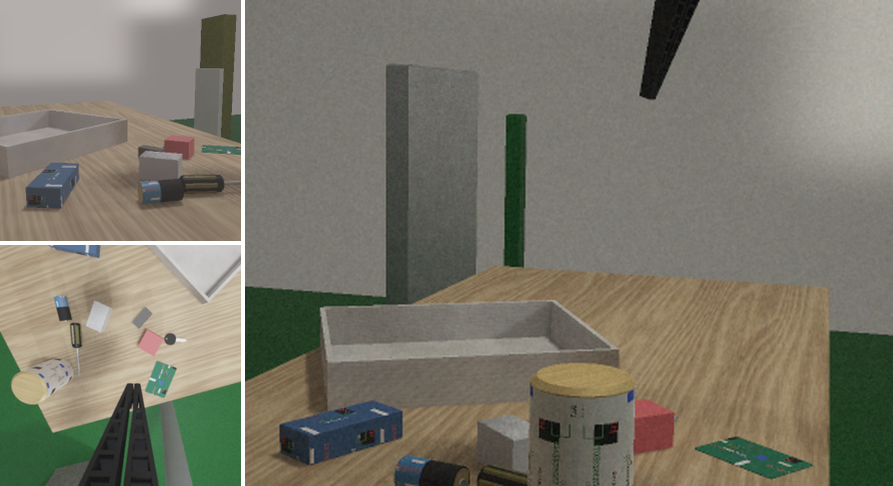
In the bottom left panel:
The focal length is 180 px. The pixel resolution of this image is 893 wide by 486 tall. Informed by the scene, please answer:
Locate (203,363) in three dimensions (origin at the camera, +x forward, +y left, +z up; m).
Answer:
(0.406, -0.202, 0.006)

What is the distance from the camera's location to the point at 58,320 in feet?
1.46

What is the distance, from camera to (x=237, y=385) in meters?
1.21

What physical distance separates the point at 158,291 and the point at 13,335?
35.4cm

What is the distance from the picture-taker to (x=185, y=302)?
38.2 cm

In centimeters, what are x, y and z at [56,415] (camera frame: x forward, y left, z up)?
(51.2, 16.5, -13.4)

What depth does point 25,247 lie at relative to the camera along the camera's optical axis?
1.377 ft

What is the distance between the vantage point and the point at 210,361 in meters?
0.40

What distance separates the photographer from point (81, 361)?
1.512 ft

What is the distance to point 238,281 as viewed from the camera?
0.35 m

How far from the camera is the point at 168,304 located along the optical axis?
390mm

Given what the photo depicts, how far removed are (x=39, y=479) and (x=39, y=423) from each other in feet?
1.90

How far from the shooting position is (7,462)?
1743mm

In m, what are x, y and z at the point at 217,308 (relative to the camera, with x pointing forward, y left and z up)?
(0.372, -0.216, 0.128)
